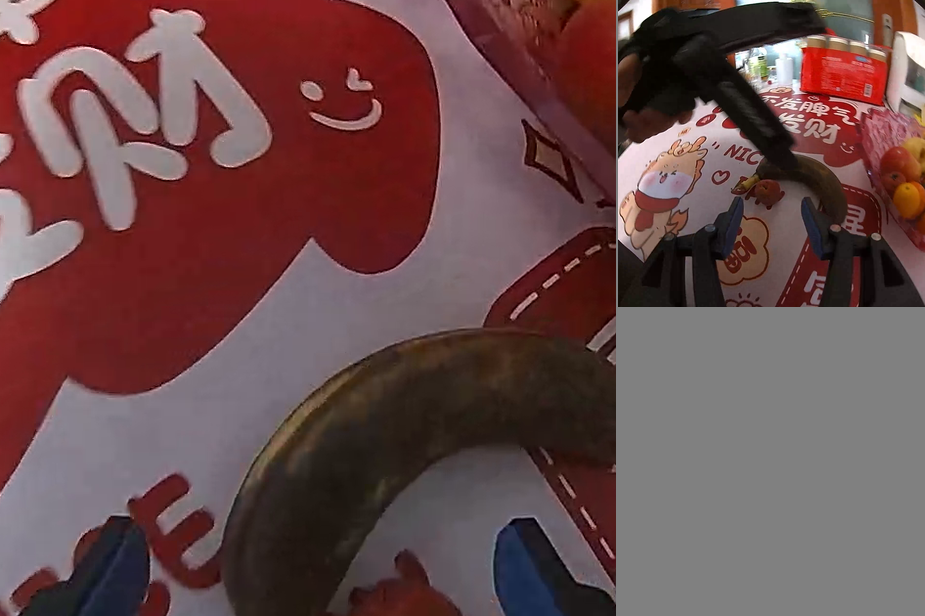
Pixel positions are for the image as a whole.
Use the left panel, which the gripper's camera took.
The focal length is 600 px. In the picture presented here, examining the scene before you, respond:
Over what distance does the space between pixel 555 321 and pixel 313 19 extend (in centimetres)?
13.5

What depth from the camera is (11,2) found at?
194 mm

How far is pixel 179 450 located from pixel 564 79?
0.164 m

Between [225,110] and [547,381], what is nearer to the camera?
[547,381]

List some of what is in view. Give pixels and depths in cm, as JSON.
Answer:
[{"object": "banana", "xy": [397, 455], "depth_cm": 13.7}, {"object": "counter", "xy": [163, 495], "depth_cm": 15.5}]

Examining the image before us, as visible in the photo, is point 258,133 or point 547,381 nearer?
point 547,381

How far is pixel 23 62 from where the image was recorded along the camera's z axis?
0.187 m

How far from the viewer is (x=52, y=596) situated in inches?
3.47

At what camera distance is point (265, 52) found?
0.644 feet

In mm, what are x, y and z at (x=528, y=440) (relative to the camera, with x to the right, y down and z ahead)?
(58, 34, 149)

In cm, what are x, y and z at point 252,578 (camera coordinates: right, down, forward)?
(-1.3, 6.3, 13.0)

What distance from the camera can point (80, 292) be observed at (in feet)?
0.550

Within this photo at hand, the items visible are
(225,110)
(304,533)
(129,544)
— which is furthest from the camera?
(225,110)

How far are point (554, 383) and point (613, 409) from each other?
2.4 cm

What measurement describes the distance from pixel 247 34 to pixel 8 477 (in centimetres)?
16.4

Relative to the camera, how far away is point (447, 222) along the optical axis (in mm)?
186

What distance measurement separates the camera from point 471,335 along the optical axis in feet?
0.483

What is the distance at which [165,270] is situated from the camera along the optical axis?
17.2 cm
